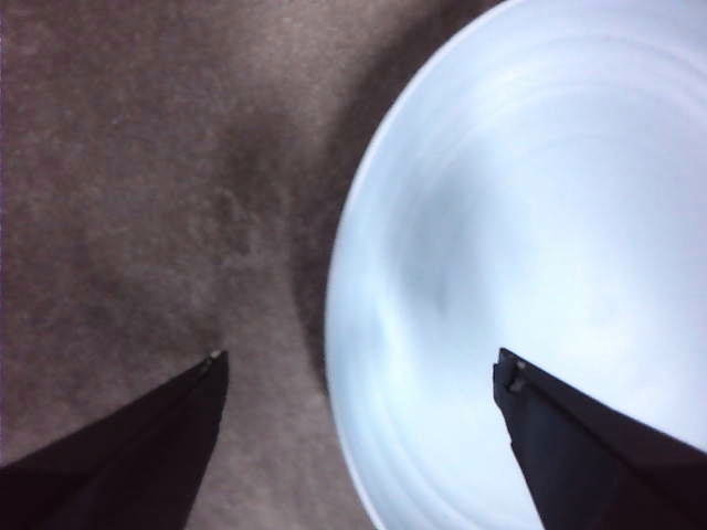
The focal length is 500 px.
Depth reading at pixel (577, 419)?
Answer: Pixel (577, 419) sits about 3.7 inches away.
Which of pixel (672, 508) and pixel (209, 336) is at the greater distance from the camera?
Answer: Pixel (209, 336) is deeper.
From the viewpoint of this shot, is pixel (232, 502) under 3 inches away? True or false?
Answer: False
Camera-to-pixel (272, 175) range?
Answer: 5.6 inches from the camera.
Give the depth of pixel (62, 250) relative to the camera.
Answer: That's 5.2 inches.
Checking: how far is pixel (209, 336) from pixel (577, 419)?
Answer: About 3.8 inches, straight-line.
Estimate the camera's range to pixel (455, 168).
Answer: Close to 6.0 inches.
